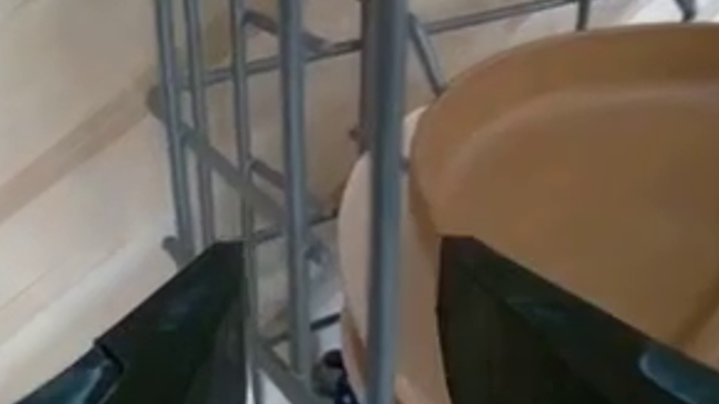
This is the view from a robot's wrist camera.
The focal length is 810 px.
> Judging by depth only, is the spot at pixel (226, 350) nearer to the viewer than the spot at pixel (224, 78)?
Yes.
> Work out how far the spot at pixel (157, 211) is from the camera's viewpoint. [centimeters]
Roughly 26 cm.
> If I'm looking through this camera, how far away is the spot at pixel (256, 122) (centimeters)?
Roughly 27 cm.
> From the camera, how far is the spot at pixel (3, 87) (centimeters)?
Roughly 21 cm.
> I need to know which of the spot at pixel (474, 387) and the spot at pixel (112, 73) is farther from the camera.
The spot at pixel (112, 73).
